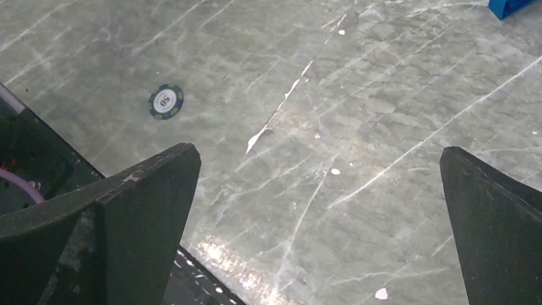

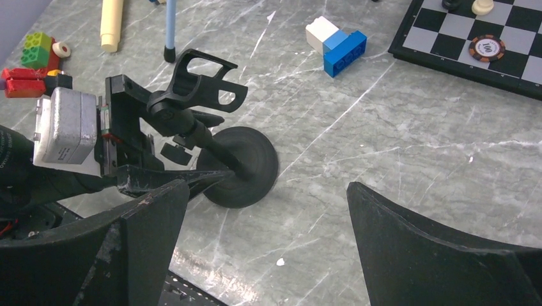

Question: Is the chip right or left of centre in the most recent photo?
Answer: Right.

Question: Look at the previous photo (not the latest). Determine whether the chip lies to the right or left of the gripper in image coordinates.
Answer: Left.

